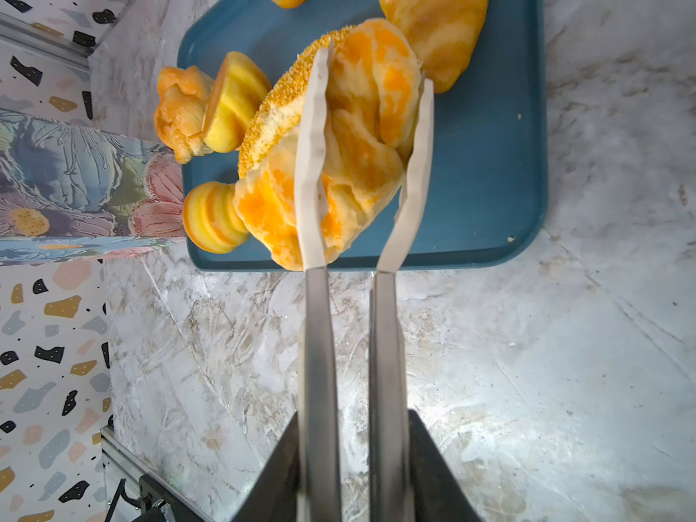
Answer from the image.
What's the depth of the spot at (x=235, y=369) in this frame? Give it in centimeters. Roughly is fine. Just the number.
35
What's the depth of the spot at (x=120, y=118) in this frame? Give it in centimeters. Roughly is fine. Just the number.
51
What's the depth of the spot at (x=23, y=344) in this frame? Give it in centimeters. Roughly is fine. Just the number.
56
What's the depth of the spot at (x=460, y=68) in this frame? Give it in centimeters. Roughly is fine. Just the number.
17
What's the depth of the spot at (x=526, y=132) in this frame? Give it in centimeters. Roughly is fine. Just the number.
17
